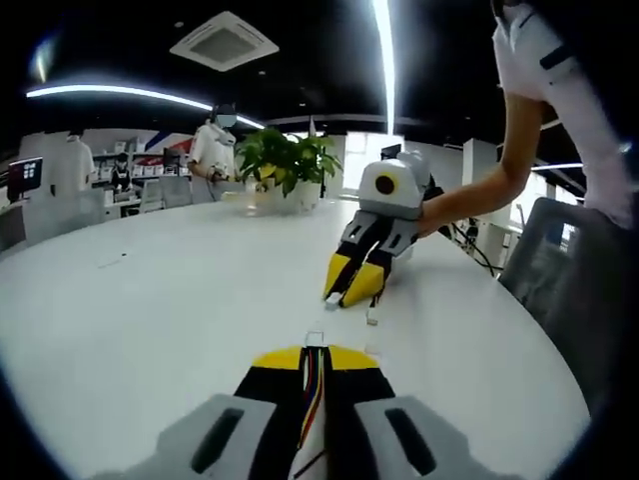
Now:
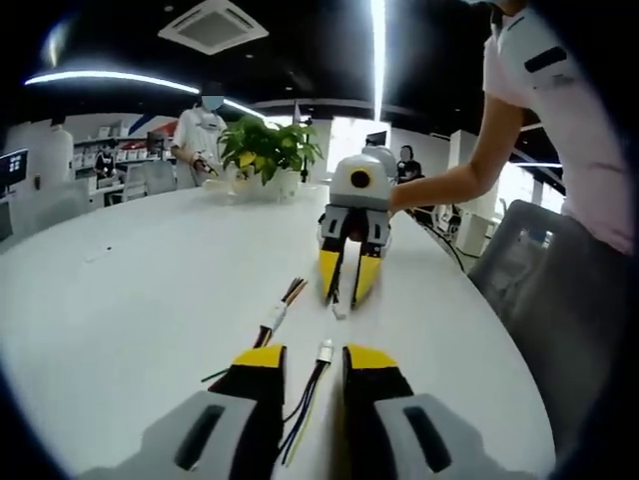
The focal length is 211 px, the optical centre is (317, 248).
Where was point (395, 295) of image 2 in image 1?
[433, 301]
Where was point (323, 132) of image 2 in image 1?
[338, 148]
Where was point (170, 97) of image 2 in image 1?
[184, 114]
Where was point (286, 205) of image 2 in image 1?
[306, 217]
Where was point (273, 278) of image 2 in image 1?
[303, 287]
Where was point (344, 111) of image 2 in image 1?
[358, 126]
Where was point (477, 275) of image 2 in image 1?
[507, 278]
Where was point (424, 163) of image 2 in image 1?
[438, 175]
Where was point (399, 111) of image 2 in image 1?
[412, 123]
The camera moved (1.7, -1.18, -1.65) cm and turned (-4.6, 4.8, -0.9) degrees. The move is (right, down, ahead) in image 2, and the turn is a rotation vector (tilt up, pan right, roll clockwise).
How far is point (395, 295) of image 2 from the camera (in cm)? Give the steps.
Same point in image 1: (433, 301)
Lens distortion: too large to triangulate
Depth by eye ≈ 22.8 cm
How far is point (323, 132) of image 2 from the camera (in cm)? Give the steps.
Same point in image 1: (338, 148)
Lens distortion: too large to triangulate
Depth by eye ≈ 528.7 cm
